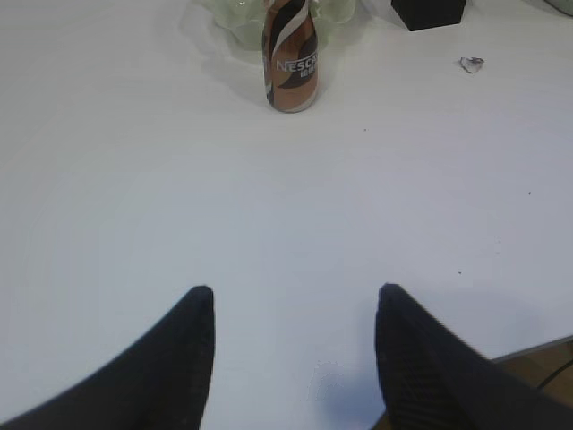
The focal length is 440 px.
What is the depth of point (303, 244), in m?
0.39
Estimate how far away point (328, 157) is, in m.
0.45
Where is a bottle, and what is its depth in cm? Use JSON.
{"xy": [289, 33], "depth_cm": 41.9}
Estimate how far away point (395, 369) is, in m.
0.10
